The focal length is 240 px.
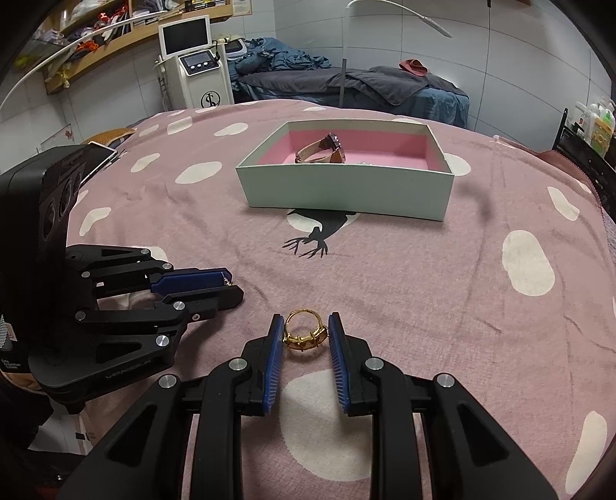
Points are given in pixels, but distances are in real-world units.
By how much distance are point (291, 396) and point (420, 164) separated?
293mm

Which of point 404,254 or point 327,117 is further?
point 327,117

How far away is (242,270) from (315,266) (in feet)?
0.183

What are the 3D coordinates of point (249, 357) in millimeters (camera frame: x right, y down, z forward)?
(-23, 39, 87)

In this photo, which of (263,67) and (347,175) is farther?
(263,67)

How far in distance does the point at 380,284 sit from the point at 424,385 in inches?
3.52

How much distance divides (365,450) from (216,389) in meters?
0.073

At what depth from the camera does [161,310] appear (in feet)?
0.356

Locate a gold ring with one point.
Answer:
(304, 333)

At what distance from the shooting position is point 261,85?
1270 mm

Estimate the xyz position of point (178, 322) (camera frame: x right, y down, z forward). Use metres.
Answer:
(-0.069, 0.034, 0.110)

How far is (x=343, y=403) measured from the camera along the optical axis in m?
0.068

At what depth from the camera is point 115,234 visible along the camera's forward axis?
214mm

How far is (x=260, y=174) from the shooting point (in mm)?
207

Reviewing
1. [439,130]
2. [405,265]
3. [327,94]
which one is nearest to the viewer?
[405,265]

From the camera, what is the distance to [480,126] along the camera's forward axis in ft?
2.935

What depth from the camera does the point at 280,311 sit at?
14.9 cm

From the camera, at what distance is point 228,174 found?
0.284 meters
